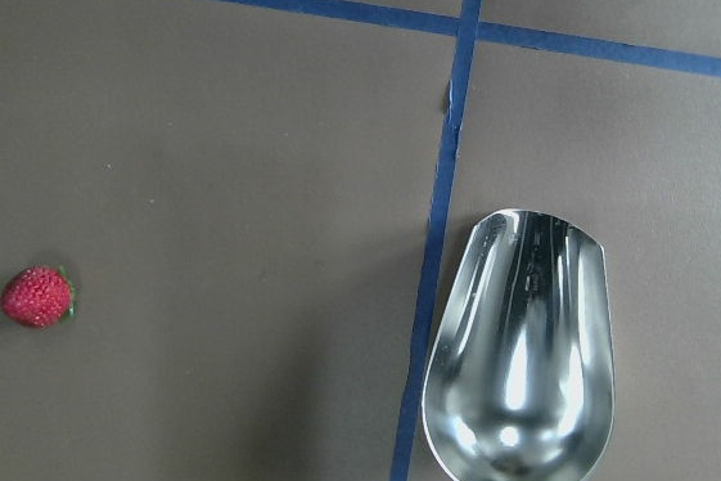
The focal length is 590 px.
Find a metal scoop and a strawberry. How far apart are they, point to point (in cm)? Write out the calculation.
Metal scoop: at (521, 359), depth ≈ 31.3 cm
Strawberry: at (36, 296), depth ≈ 30.6 cm
Offset across the image ≈ 25.3 cm
Depth offset = 31.3 - 30.6 = 0.7 cm
Straight-line distance = √(offset across the image² + depth offset²) = √(25.3² + 0.7²) = 25.3 cm
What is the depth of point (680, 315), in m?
0.336
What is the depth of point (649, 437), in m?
0.341
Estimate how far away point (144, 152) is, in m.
0.326
